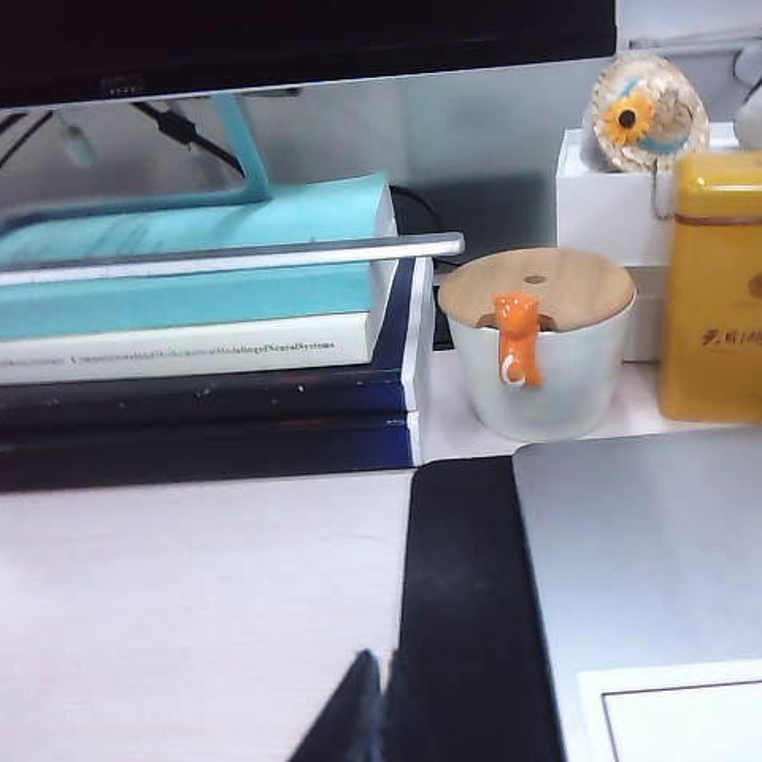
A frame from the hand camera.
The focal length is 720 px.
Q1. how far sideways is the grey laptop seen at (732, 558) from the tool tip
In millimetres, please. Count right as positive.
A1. 114

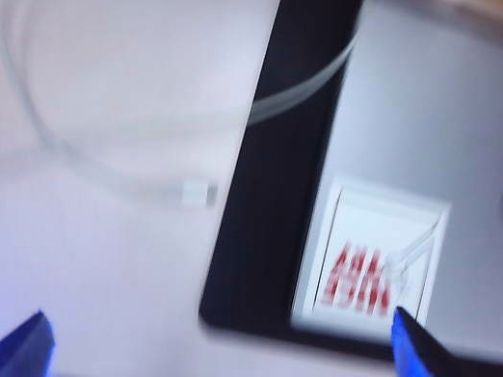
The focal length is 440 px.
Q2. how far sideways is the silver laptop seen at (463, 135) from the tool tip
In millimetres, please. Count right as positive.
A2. 152

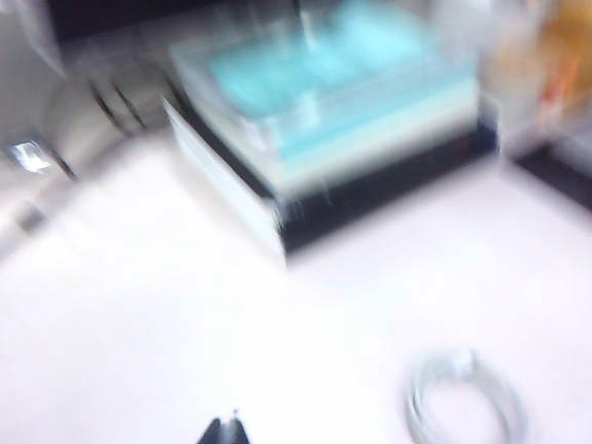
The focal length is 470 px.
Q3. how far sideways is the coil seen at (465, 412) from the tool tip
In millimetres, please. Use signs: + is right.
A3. 142

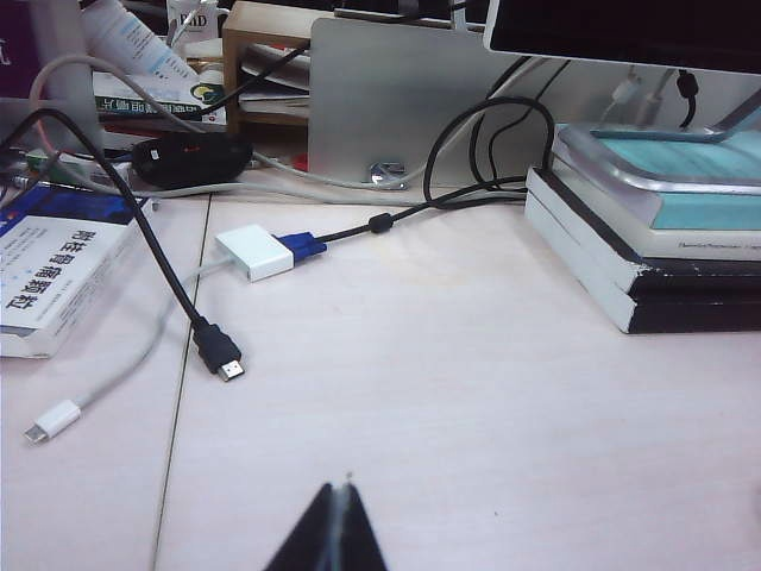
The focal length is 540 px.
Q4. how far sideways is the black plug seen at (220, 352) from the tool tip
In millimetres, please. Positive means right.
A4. -98

